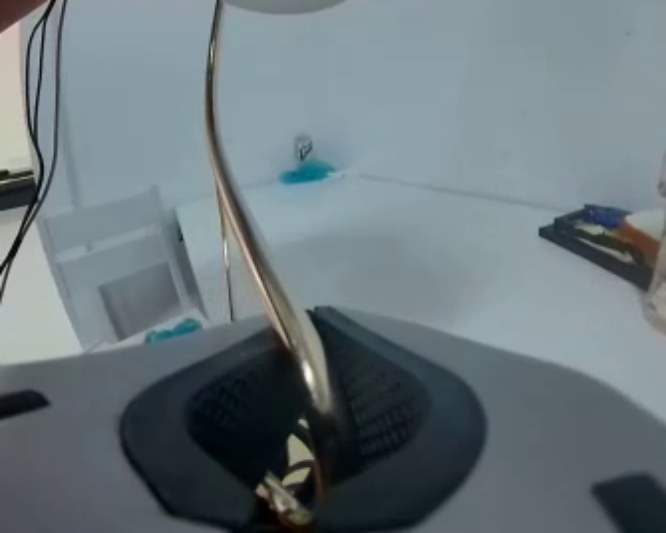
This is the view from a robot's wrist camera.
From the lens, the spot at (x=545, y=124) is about 18.1 inches away.
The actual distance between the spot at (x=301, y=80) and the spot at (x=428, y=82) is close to 20.9 inches.
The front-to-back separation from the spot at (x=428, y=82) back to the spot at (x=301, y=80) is 12.6 inches.
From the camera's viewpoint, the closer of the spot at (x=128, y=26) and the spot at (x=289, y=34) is the spot at (x=128, y=26).
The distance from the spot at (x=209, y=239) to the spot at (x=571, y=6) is 32.1 inches.
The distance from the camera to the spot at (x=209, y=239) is 23.5 inches.
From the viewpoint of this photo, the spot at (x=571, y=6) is 12.2 inches away.
